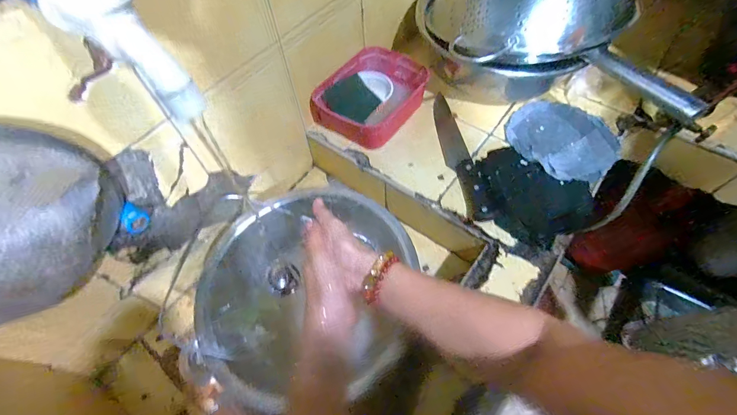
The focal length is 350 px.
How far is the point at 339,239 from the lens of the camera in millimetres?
425

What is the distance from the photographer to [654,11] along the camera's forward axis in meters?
0.747

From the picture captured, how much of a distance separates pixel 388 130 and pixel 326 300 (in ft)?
1.305

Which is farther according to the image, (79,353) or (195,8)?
(79,353)

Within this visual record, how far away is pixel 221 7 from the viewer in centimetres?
41.9

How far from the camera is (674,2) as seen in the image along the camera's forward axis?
0.699 meters

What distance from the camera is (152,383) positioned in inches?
22.64

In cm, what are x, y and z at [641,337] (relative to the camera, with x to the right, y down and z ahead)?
(42.2, 20.0, 54.3)

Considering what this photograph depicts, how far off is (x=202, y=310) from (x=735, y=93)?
0.997m

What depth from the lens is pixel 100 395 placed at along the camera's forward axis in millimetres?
524

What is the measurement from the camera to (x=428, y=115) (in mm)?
676

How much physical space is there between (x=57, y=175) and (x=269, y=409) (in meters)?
0.377

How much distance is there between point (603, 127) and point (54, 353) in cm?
94.3

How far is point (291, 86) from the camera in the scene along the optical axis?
57.9 centimetres

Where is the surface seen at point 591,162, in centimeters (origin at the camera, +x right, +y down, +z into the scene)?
(38.0, -7.7, 59.7)

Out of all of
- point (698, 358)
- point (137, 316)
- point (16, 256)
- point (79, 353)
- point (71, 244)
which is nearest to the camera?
point (16, 256)

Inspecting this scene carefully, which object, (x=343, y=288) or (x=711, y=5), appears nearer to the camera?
(x=343, y=288)

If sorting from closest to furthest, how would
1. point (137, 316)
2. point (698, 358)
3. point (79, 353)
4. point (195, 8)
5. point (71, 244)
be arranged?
point (71, 244), point (195, 8), point (698, 358), point (79, 353), point (137, 316)

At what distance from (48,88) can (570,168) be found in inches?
27.68

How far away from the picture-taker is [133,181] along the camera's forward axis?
444 millimetres

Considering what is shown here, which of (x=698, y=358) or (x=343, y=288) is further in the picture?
(x=698, y=358)

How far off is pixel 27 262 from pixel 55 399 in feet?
0.973

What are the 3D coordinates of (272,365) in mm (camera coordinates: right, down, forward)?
(-145, 238, 529)
